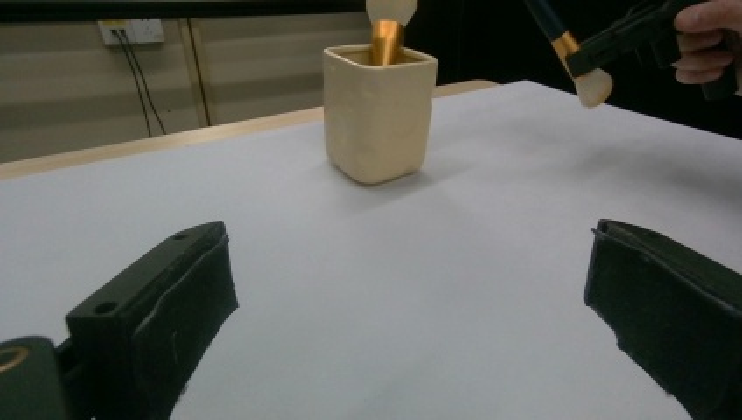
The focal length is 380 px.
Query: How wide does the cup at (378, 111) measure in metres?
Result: 0.096 metres wide.
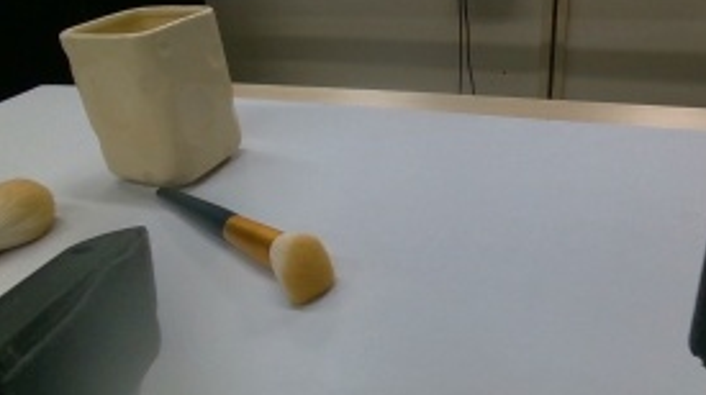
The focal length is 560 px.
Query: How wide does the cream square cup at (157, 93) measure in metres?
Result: 0.098 metres wide.
